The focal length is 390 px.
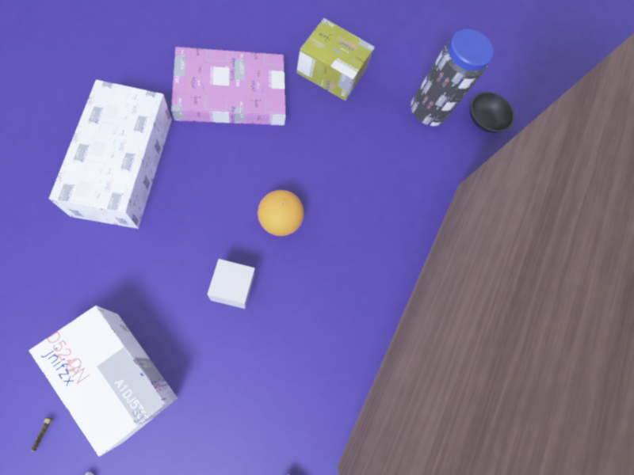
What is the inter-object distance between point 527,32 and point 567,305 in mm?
765

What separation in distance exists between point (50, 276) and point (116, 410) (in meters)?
0.217

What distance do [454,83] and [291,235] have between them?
33.0cm

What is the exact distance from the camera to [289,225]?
1.773 feet

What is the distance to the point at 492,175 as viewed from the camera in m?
0.522

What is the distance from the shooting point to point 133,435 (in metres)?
0.477

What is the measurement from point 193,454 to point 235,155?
16.33 inches

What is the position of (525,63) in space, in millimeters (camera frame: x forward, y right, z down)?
(772, 407, -340)

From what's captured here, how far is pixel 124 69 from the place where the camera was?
62.8 cm

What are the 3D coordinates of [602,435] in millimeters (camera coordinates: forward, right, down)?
(182, 132, 91)

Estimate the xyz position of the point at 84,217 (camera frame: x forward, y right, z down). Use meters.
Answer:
(0.539, -0.318, -0.028)

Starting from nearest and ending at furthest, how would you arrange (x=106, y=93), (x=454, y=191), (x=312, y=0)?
(x=106, y=93) → (x=454, y=191) → (x=312, y=0)

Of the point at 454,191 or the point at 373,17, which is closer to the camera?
the point at 454,191

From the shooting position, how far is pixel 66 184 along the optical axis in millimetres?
494

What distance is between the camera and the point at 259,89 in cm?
62.6

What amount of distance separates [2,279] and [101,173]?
7.32 inches

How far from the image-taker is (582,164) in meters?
0.324

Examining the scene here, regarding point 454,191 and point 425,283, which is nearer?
point 425,283

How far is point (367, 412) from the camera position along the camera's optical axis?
1.643 ft

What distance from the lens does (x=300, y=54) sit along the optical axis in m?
0.637

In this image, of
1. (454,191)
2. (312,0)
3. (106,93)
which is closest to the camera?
(106,93)

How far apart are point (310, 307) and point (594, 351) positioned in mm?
383
